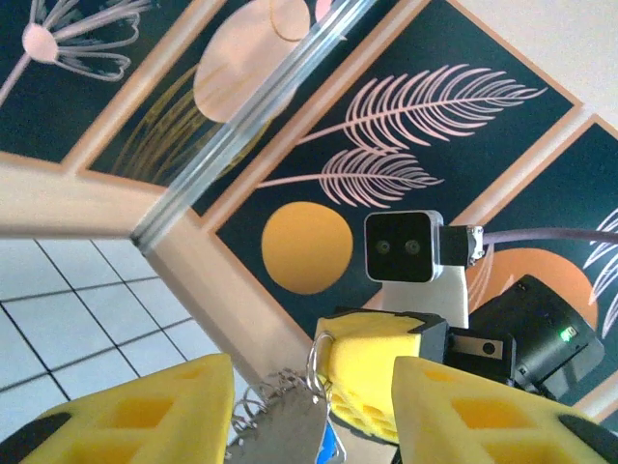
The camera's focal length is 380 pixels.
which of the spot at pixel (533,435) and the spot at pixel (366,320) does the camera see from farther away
The spot at pixel (366,320).
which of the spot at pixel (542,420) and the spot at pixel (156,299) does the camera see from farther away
The spot at pixel (156,299).
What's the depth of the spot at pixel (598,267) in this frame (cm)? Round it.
62 cm.
